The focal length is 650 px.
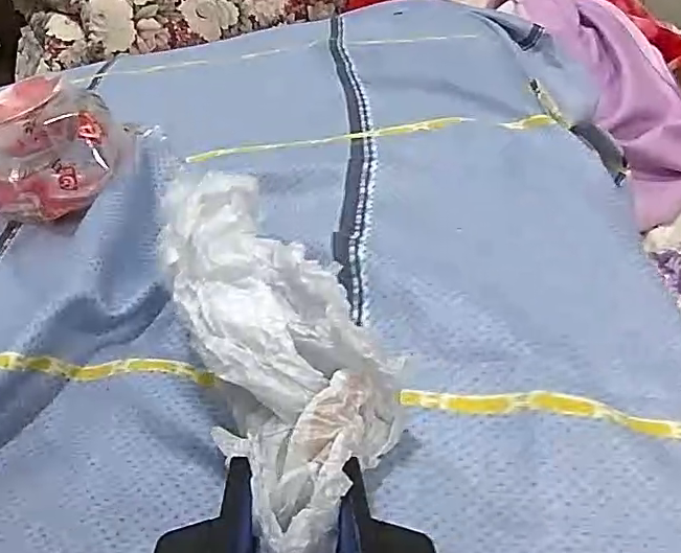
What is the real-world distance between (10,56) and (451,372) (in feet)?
5.848

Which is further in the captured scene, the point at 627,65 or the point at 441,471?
the point at 627,65

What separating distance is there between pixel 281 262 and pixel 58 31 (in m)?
0.996

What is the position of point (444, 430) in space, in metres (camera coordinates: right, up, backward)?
(0.023, -0.034, -0.139)

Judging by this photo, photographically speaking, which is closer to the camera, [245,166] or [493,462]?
[493,462]

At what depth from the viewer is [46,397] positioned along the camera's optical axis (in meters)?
0.157

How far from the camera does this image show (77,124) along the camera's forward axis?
0.216 m

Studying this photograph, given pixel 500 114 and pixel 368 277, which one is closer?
pixel 368 277

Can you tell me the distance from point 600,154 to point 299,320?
0.383m

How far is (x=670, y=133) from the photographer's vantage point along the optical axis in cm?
46.8

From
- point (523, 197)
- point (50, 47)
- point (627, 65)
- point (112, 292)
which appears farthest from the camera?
point (50, 47)

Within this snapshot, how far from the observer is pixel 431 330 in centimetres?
16.4

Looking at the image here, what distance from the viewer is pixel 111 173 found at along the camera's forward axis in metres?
0.218

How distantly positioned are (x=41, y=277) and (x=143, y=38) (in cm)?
83.7

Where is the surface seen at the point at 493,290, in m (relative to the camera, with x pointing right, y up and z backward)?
(0.042, -0.003, -0.176)

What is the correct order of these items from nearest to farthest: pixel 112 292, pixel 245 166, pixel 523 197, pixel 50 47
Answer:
pixel 112 292 < pixel 523 197 < pixel 245 166 < pixel 50 47

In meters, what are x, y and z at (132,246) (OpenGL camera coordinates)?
(-0.067, 0.010, -0.200)

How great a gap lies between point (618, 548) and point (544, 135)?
178mm

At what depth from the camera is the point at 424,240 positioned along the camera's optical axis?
19.7 centimetres

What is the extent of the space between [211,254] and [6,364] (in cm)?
6.7

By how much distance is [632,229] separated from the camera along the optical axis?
201 millimetres

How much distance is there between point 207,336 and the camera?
0.127 metres

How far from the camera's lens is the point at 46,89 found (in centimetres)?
29.8
